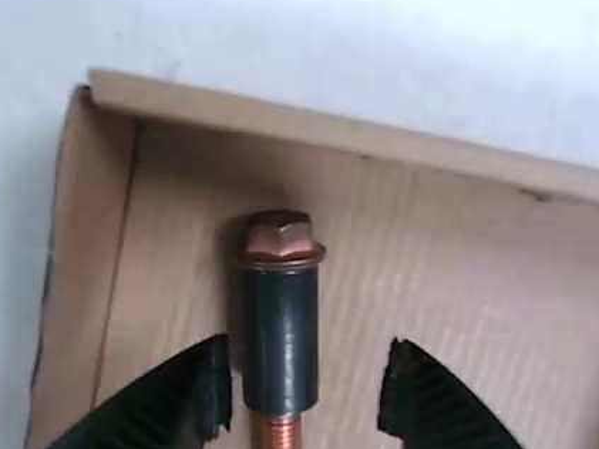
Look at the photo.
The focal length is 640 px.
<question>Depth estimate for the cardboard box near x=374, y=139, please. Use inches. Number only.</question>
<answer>4</answer>
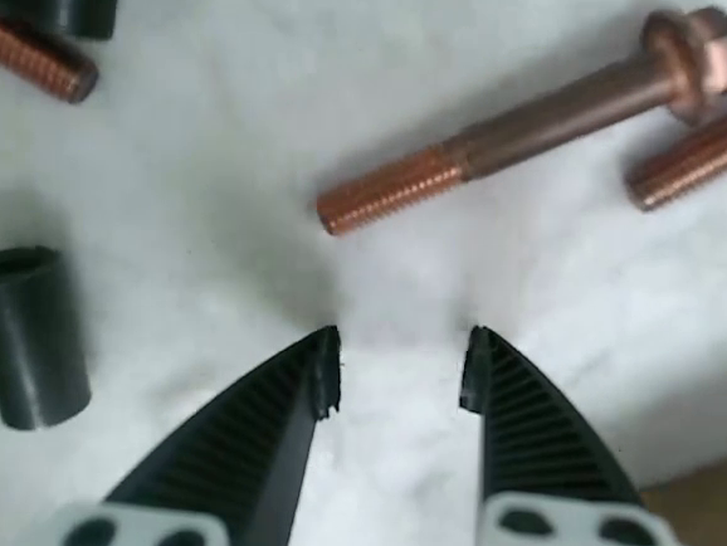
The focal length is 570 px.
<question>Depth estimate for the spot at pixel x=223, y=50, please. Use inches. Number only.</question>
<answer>4</answer>
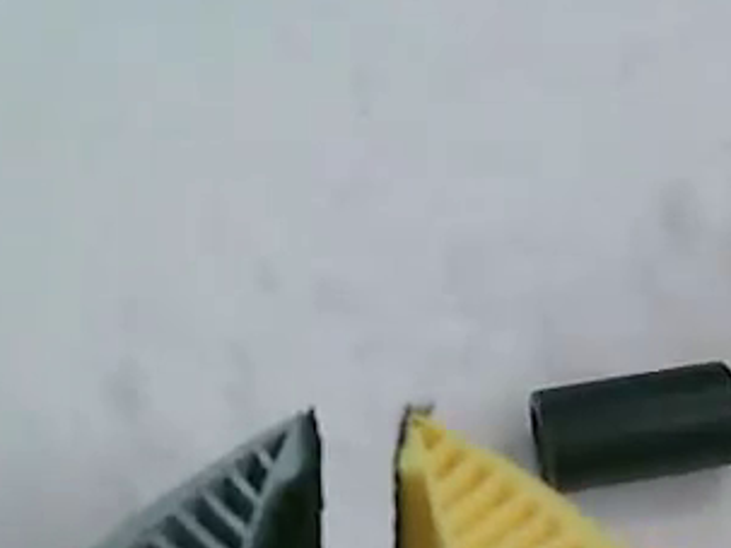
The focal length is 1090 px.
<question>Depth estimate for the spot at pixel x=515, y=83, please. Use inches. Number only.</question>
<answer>9</answer>
